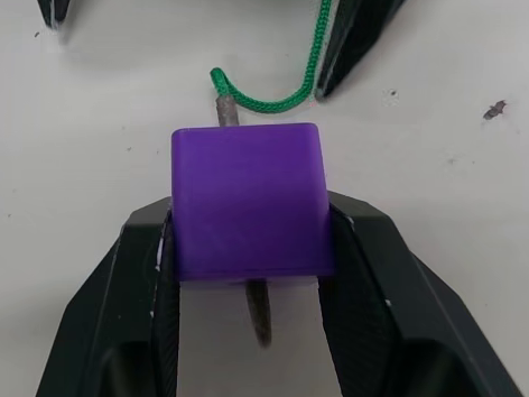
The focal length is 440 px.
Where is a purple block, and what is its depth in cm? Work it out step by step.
Pixel: (249, 201)
Opposite edges: (173, 206), (327, 197)
Size in the image = √((327 - 173)² + (206 - 197)²) = 154 px
Physical size ≈ 2.8 cm
Depth = focal length × physical size / size in the image = 440 × 2.8 / 154 = 8.0 cm
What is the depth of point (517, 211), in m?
0.105
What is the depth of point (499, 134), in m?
0.112
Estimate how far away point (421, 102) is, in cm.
11.4
